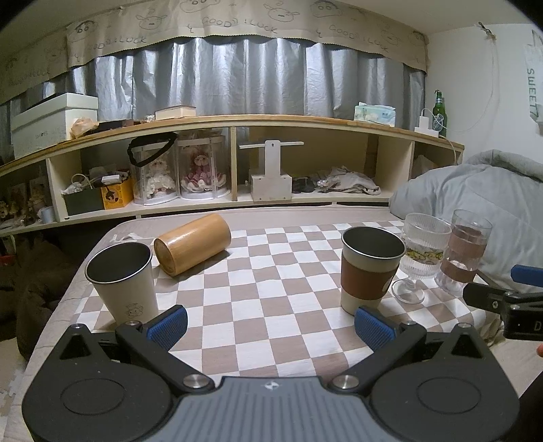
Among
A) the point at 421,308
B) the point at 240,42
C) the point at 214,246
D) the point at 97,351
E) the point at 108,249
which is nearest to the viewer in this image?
the point at 97,351

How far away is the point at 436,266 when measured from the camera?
1.001 feet

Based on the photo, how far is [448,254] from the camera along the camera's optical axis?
0.350 metres

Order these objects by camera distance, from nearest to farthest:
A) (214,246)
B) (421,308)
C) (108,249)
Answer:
(108,249)
(421,308)
(214,246)

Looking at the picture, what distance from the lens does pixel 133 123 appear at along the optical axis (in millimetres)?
690

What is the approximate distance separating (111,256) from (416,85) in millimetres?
1575

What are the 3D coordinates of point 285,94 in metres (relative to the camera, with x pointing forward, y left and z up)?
(0.982, -0.071, 0.685)

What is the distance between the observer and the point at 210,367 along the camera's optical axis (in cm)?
25.9

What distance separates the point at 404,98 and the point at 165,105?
3.964ft

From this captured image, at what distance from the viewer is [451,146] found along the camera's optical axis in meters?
0.870

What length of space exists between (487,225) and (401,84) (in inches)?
43.53

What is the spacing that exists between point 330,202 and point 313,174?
8.68 inches

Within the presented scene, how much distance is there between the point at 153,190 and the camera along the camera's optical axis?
0.845m

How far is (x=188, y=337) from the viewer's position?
0.297 m

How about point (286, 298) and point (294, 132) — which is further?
point (294, 132)

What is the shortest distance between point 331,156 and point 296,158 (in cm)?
17.2

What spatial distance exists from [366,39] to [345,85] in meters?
0.299

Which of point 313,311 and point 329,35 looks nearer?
point 313,311

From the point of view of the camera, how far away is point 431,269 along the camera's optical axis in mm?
308

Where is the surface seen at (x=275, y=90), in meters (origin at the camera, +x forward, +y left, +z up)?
(0.974, -0.023, 0.700)

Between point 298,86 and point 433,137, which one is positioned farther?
point 298,86

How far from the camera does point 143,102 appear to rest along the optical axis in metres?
0.915

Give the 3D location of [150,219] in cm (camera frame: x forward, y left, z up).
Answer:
(76.6, 39.3, 9.4)
